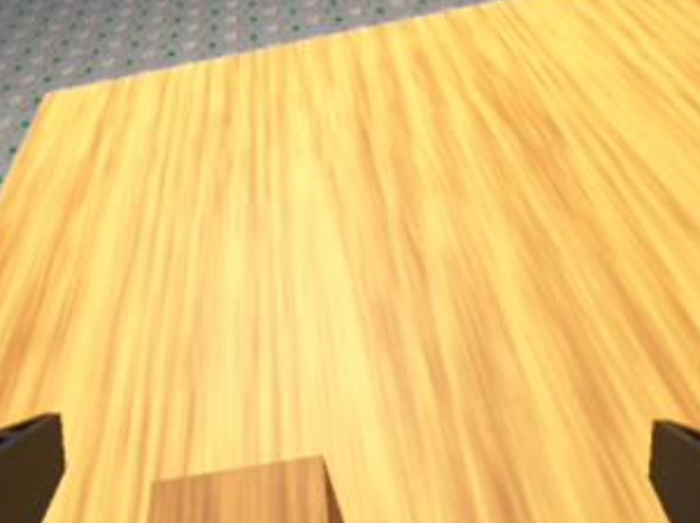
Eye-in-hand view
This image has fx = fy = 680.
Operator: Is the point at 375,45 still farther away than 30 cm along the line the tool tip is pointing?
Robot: yes
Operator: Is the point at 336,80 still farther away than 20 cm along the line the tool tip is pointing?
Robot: yes
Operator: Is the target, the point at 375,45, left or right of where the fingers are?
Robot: right
